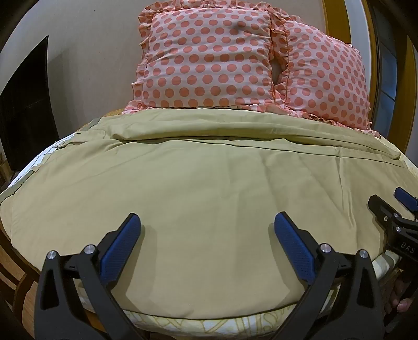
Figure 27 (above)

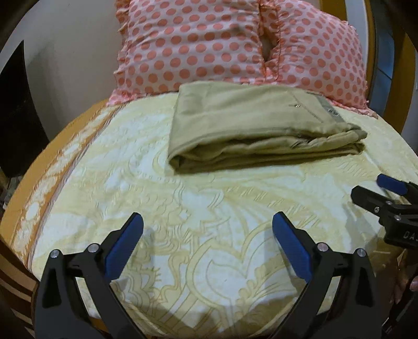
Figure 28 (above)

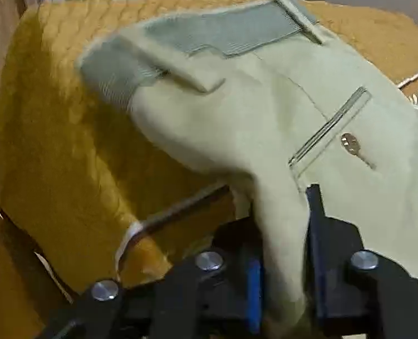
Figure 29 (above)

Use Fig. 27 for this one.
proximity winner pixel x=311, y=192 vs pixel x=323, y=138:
pixel x=311, y=192
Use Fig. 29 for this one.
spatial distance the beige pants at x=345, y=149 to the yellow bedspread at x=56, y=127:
141 mm
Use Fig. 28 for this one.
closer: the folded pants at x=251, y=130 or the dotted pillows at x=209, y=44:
the folded pants
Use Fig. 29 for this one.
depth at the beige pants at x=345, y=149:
157 mm
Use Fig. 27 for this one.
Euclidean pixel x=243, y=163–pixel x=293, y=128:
135 mm
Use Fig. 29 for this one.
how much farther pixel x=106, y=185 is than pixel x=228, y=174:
34 mm
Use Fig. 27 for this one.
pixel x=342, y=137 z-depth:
240 mm
